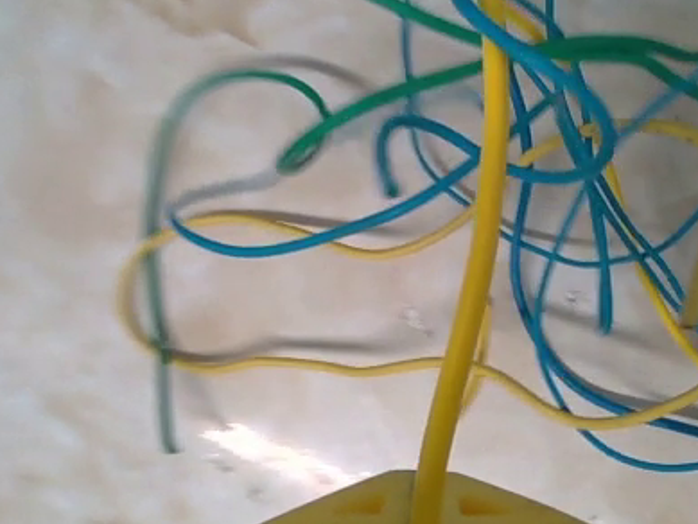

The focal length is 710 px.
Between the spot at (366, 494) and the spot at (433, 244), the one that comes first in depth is the spot at (366, 494).
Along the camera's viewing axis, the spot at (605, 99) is 19.5 centimeters out.
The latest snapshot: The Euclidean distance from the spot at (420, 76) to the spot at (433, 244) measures 5.3 centimeters.
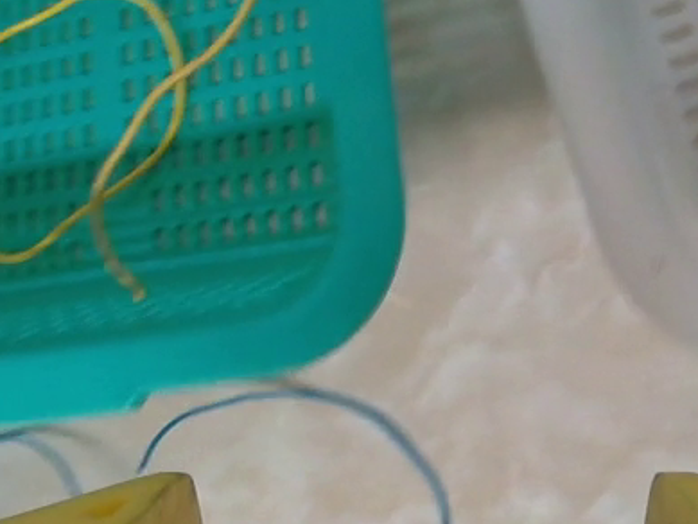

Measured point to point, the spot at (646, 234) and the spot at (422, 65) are 14.6 centimeters apart.
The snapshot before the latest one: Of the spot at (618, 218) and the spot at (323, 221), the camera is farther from the spot at (323, 221).
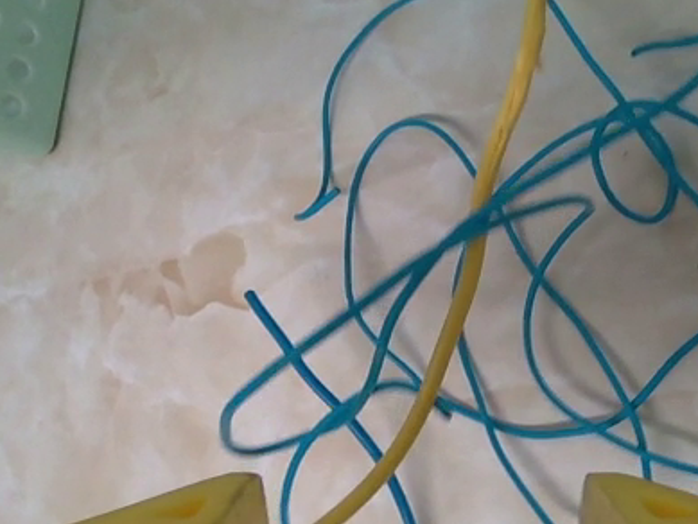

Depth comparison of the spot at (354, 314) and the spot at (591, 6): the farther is the spot at (354, 314).
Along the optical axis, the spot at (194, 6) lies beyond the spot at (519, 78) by 8.1 centimeters.
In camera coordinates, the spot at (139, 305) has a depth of 26.1 centimeters.
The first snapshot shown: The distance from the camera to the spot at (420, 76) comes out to 21.7 centimeters.
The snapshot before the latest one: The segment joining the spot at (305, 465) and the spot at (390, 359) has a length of 4.8 centimeters.
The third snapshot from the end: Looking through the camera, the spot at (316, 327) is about 23.1 centimeters away.
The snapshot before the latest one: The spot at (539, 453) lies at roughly 22.9 centimeters from the camera.
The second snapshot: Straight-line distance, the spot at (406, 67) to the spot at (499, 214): 6.5 centimeters.
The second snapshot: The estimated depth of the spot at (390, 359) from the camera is 24.6 centimeters.
